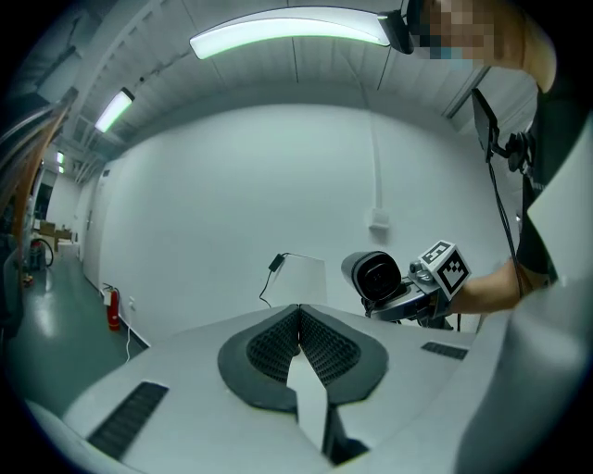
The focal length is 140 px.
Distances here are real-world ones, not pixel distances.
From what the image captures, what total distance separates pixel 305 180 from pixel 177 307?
41.94 inches

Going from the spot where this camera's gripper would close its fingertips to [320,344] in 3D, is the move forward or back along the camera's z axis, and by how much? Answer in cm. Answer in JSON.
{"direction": "back", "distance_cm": 3.2}

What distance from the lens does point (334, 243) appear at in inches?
25.15

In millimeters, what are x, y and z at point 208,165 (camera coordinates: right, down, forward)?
(-570, -453, 740)

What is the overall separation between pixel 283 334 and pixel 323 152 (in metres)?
0.84

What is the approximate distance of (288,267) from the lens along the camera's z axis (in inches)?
16.20

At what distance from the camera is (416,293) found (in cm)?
18.0

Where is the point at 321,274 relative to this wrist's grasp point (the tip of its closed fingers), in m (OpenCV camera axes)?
(0.063, 0.065, 0.311)

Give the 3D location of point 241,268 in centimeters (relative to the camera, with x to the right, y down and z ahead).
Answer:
(-27.3, 15.7, 63.8)

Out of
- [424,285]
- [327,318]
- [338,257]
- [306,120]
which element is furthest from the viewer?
[306,120]

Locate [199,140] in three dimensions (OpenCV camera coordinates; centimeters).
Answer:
(-72.3, -71.1, 78.1)

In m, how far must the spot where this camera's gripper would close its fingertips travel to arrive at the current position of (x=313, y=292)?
0.31

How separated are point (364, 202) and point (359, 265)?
0.57 m

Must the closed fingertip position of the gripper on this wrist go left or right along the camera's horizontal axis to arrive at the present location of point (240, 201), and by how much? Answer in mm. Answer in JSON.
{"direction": "left", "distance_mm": 308}

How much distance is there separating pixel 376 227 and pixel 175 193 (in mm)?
1216

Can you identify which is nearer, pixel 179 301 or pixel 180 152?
pixel 179 301

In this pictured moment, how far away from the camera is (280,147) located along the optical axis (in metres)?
0.72

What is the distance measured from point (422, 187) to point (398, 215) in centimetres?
28.9

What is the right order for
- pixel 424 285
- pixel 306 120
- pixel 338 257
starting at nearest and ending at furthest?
pixel 424 285 → pixel 338 257 → pixel 306 120

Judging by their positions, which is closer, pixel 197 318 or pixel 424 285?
pixel 424 285

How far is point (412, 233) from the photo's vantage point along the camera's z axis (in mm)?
636

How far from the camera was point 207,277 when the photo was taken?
648mm

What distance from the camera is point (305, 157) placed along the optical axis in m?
0.71

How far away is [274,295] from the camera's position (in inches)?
15.66

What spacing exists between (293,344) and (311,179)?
716 mm

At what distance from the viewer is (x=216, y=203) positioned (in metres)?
0.70
